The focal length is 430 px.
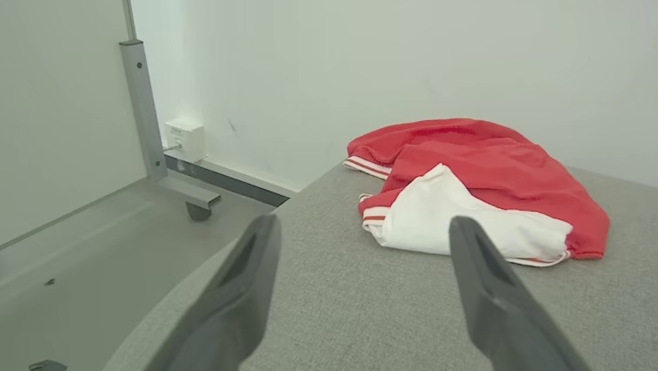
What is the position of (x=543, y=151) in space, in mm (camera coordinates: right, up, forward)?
(227, 36, 433)

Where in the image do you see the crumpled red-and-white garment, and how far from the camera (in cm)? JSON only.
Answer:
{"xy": [495, 177], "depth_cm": 36.9}

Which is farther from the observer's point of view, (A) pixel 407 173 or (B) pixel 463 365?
(A) pixel 407 173

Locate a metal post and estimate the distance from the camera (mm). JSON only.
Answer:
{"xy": [141, 103], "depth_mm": 907}

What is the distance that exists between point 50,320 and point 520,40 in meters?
0.89

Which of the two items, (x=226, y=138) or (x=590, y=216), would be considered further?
(x=226, y=138)

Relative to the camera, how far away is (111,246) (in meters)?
0.90

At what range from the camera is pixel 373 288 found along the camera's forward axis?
0.987 ft

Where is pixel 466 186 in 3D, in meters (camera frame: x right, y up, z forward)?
(0.122, -0.001, 0.366)

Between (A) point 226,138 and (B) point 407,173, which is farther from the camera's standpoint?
(A) point 226,138

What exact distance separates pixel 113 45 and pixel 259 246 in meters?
0.90

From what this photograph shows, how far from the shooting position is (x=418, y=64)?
0.74 metres

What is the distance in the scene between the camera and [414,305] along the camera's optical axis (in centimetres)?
28.4

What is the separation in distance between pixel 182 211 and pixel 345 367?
2.806ft

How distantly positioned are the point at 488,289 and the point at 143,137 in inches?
38.12

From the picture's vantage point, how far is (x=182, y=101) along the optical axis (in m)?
1.07

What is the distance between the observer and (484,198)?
35.9 centimetres

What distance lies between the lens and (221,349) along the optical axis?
0.236 feet

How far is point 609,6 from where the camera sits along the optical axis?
22.62 inches
